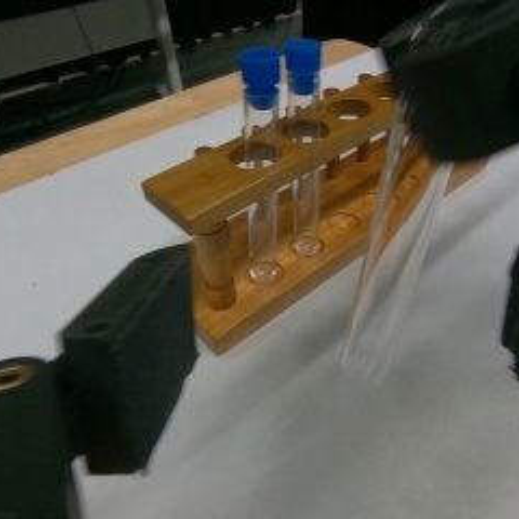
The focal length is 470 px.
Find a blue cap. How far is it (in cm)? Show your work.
Pixel: (260, 70)
Edge pixels: (241, 68), (280, 68)
Span in the image = 280 - 241 = 39 px
Actual span ≈ 1.5 cm
Distance from the camera = focal length × actual span / span in the image = 470 × 1.5 / 39 = 18.1 cm
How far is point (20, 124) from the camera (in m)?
1.706
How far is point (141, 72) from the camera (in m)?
2.018
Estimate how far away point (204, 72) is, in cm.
202.7
